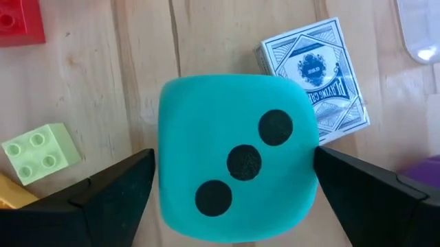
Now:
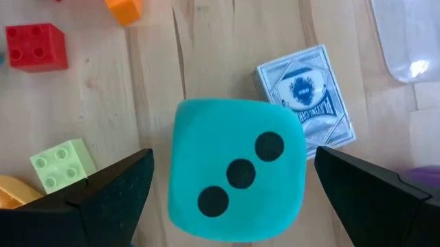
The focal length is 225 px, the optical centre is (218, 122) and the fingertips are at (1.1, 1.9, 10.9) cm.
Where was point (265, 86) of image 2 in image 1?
[270, 64]
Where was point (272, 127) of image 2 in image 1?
[278, 105]
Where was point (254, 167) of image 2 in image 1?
[259, 153]
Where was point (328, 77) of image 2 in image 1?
[341, 55]
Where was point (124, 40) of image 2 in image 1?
[110, 10]
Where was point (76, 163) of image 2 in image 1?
[56, 150]
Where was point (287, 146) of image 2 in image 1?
[295, 126]
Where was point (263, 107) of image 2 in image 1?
[267, 81]
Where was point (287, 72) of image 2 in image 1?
[295, 48]
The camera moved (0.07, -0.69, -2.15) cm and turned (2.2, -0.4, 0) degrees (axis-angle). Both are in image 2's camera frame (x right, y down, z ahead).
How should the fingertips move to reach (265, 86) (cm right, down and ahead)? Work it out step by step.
Match in image 1: (270, 64)
Lens distortion: small
With the camera's turn undone = (270, 64) rotated by (-2.2, 0.4, 0) degrees = (271, 73)
Disparity in y = 73 - 86 = -13 px
Pixels from centre = 73 - 122 = -49 px
Depth = (focal length × move down - pixels from centre × move ahead) / disparity = (225 × (-0.69) - (-49) × (-2.15)) / (-13) = (-155.25 - 105.35) / (-13) = -260.6 / (-13) = 20.0 cm
Right of the camera = (x - centre x) × depth / focal length = (265 - 218) × 20.0 / 225 = 4.2 cm
Down from the camera = (y - centre y) × depth / focal length = (86 - 122) × 20.0 / 225 = -3.2 cm
Offset = (right, down, depth) - fingertips = (4.2, -3.2, 20.0) - (1.1, 1.9, 10.9) = (3.1, -5.1, 9.1) cm
Is that point where the fingertips would close? no
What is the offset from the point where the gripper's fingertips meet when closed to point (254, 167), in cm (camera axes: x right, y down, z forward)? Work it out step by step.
Match in image 1: (259, 153)
Lens distortion: small
With the camera's turn undone = (259, 153) rotated by (-2.2, 0.4, 0) degrees = (261, 162)
Disparity in x = 261 - 254 = 7 px, too small to triangulate
Depth ≈ 11.5 cm
Right of the camera = (x - centre x) × depth / focal length = (254 - 218) × 11.5 / 225 = 1.8 cm
Down from the camera = (y - centre y) × depth / focal length = (167 - 122) × 11.5 / 225 = 2.3 cm
Offset = (right, down, depth) - fingertips = (1.8, 2.3, 11.5) - (1.1, 1.9, 10.9) = (0.7, 0.4, 0.6) cm
Is that point where the fingertips would close? yes
